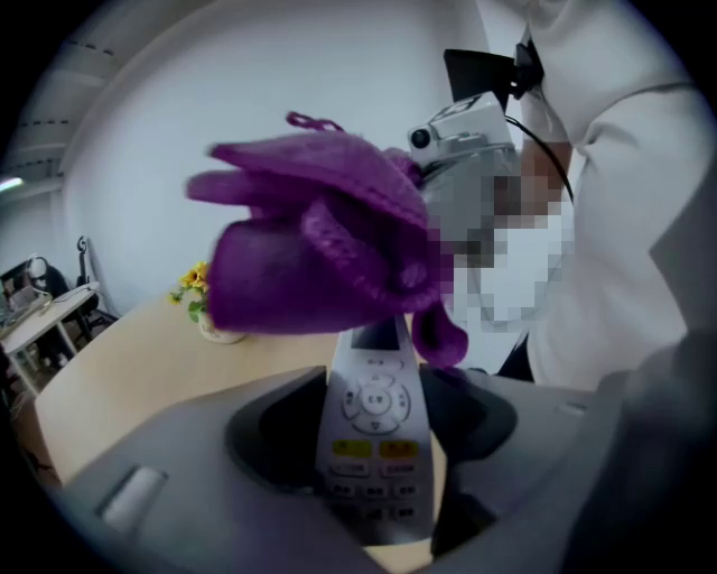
**Question:** At what distance from the camera does the grey remote control at pixel (379, 432) appear?
**Answer:** 6.0 cm.

**Question:** At what distance from the camera does the surface at (282, 360) appear?
**Answer:** 27.9 cm.

**Question:** At what distance from the camera does the surface at (392, 399) appear?
**Answer:** 7.0 cm.

